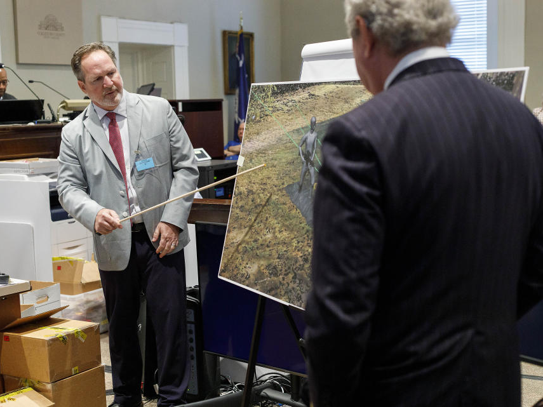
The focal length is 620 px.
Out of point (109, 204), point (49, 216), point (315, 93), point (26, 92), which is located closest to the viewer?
point (315, 93)

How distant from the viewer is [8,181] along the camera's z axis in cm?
395

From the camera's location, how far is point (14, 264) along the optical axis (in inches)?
156

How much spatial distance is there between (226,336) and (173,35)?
6.67m

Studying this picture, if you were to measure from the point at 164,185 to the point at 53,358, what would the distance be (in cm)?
78

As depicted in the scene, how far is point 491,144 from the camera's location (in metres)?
0.96

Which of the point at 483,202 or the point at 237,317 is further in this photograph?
the point at 237,317

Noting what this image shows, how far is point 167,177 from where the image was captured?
252cm

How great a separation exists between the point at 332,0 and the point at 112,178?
8.19 metres

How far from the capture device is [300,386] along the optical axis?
2.45 meters

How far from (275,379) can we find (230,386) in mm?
213

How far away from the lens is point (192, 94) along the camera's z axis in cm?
892

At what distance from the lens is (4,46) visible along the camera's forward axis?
667cm

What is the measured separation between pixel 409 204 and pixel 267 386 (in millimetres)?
1987

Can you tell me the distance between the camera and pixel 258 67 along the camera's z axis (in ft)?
33.1

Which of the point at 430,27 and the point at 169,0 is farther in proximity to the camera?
the point at 169,0

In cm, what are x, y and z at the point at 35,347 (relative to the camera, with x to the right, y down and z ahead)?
(-87, 54, 230)

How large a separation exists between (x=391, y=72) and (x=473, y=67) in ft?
28.7

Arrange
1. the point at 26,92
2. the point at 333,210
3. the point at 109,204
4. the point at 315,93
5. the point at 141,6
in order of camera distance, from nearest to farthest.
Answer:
the point at 333,210 → the point at 315,93 → the point at 109,204 → the point at 26,92 → the point at 141,6

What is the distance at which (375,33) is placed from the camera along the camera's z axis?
3.17ft

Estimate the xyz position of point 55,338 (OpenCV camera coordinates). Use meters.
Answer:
(-0.81, 0.50, 2.31)

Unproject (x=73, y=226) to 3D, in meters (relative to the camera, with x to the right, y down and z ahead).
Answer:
(-1.37, 0.16, 4.30)

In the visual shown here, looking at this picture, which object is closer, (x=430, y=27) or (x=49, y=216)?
(x=430, y=27)
